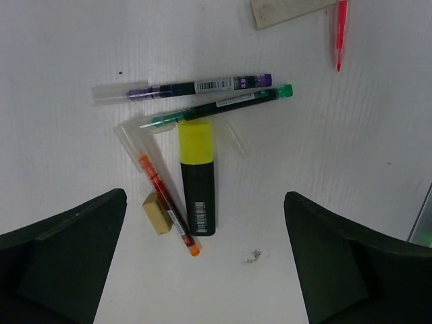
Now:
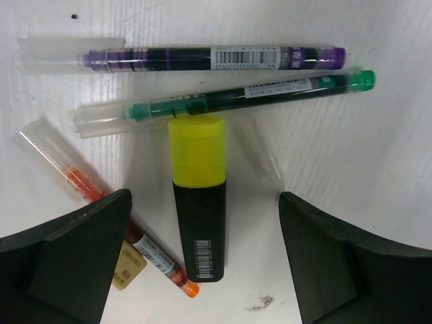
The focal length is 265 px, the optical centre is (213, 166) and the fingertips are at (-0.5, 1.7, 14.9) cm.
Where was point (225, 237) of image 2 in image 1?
[214, 198]
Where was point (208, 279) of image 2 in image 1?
[204, 233]
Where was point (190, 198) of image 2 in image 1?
[191, 172]
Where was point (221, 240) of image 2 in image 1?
[212, 201]
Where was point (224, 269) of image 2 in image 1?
[215, 225]
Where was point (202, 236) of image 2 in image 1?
[198, 199]
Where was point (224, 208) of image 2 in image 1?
[213, 177]
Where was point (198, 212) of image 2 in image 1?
[196, 181]
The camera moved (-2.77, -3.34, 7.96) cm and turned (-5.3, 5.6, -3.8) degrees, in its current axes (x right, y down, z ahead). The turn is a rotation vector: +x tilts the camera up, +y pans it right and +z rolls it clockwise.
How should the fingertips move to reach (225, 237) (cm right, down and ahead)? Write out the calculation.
In image 1: (214, 198)
Lens distortion: small
Without the rotation = (214, 198) rotated by (5.3, -5.6, 3.8) degrees = (187, 173)
Shift in y = 173 - 237 = -64 px
Pixels from centre = 173 - 166 = 7 px
Depth = (focal length × move down - pixels from centre × move ahead) / shift = (265 × (-3.34) - 7 × 7.96) / (-64) = (-885.1 - 55.72) / (-64) = -940.82 / (-64) = 14.7 cm
Right of the camera = (x - centre x) × depth / focal length = (225 - 213) × 14.7 / 265 = 0.7 cm
Down from the camera = (y - centre y) × depth / focal length = (237 - 166) × 14.7 / 265 = 3.9 cm
From the fingertips = (right, down, depth) - fingertips = (0.7, 3.9, 14.7) - (-0.5, 1.7, 14.9) = (1.2, 2.2, -0.2) cm
Would closing now pinch that exact spot? maybe
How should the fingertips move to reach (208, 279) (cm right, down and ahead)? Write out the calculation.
In image 1: (204, 233)
Lens distortion: small
Without the rotation = (204, 233) rotated by (5.3, -5.6, 3.8) degrees = (175, 206)
Shift in y = 206 - 279 = -73 px
Pixels from centre = 206 - 166 = 40 px
Depth = (focal length × move down - pixels from centre × move ahead) / shift = (265 × (-3.34) - 40 × 7.96) / (-73) = (-885.1 - 318.4) / (-73) = -1203.5 / (-73) = 16.5 cm
Right of the camera = (x - centre x) × depth / focal length = (208 - 213) × 16.5 / 265 = -0.3 cm
Down from the camera = (y - centre y) × depth / focal length = (279 - 166) × 16.5 / 265 = 7.0 cm
From the fingertips = (right, down, depth) - fingertips = (-0.3, 7.0, 16.5) - (-0.5, 1.7, 14.9) = (0.2, 5.3, 1.6) cm
Would closing now pinch that exact spot? no
